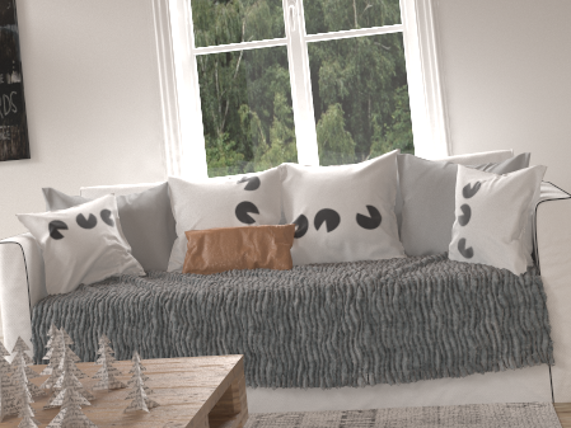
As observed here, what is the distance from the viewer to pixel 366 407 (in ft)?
12.4

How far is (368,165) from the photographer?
4204 mm

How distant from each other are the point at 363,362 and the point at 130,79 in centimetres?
188

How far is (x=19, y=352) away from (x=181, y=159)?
216 centimetres

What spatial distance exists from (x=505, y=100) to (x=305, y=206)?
3.65ft

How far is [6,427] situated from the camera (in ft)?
8.64

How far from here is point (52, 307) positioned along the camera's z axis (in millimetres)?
3875

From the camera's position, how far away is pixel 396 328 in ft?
12.2

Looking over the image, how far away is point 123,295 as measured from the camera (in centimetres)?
387

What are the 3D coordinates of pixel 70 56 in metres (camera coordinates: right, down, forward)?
(-0.96, -0.71, 4.98)

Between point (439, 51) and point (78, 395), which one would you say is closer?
point (78, 395)

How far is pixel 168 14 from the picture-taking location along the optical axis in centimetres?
493

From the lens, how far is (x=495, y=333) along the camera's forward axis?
366 cm

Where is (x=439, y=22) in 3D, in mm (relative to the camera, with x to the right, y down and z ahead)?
(642, -805, 4761)

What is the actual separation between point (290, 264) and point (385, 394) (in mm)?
573

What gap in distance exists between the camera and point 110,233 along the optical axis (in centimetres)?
412

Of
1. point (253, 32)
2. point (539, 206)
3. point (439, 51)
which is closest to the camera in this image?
point (539, 206)

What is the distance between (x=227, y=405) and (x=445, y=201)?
1.29 meters

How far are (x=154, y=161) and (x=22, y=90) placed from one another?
2.27ft

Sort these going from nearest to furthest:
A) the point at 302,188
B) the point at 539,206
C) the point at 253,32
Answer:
the point at 539,206
the point at 302,188
the point at 253,32

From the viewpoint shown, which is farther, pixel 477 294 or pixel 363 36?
pixel 363 36

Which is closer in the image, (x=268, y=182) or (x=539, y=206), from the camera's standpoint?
(x=539, y=206)

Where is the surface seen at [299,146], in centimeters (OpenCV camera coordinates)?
(6, -30, 507)
